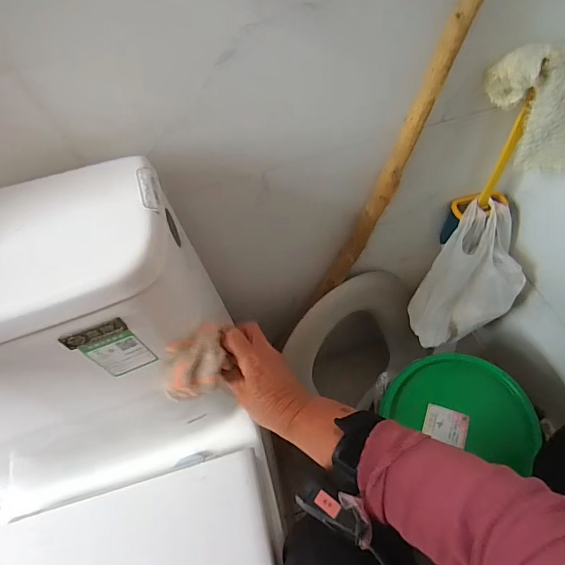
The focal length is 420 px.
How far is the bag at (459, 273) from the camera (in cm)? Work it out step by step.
Opposite edges: (509, 207), (422, 347)
Actual size ≈ 29.4 cm
Apparent size = √((509 - 422)² + (347 - 207)²) = 165 px
Distance from the camera = focal length · actual size / apparent size = 420 · 29.4 / 165 = 74.8 cm
